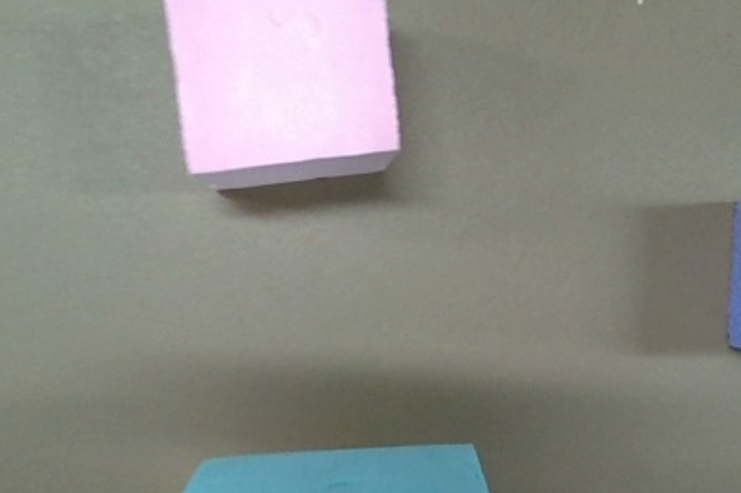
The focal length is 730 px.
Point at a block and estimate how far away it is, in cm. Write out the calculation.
Position in the image: (279, 34)
Edge pixels: (176, 77), (389, 55)
Span in the image = sqrt((389 - 176)^2 + (77 - 55)^2) = 214 px
True span ≈ 6.2 cm
Depth = focal length * true span / span in the image = 730 * 6.2 / 214 = 21.1 cm
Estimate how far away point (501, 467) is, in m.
0.29
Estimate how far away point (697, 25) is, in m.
0.28
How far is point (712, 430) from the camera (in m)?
0.30
